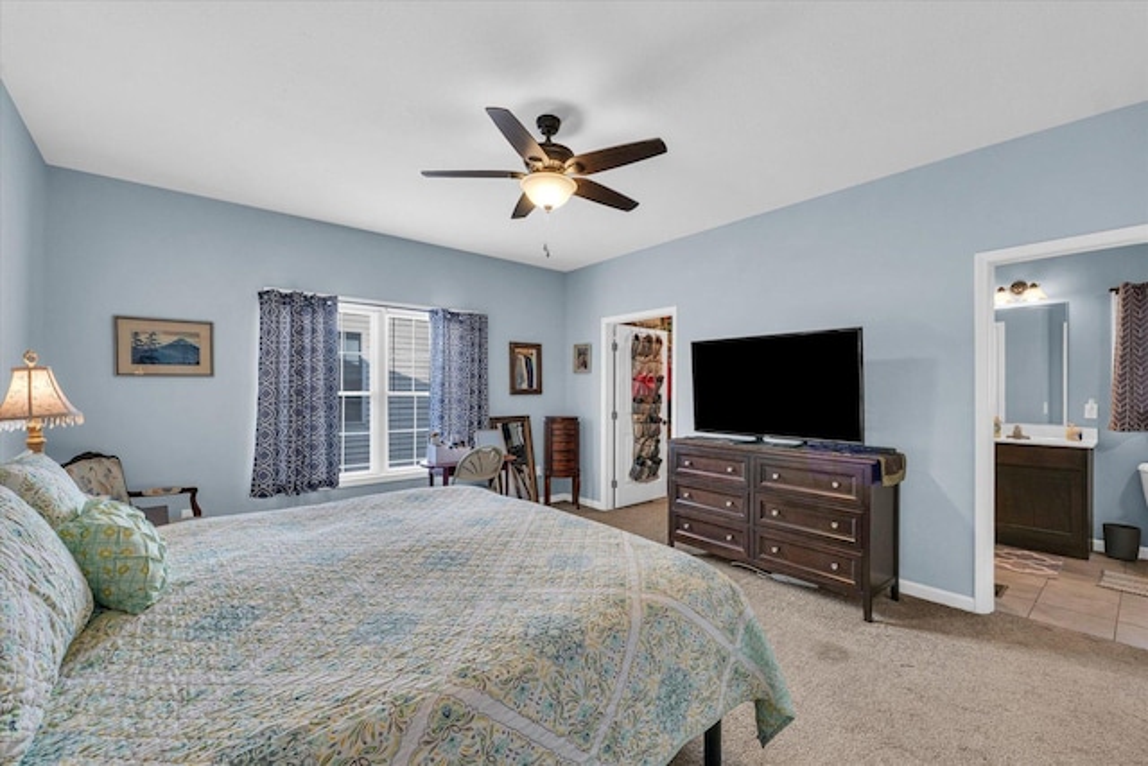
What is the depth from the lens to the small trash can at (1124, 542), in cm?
382.6
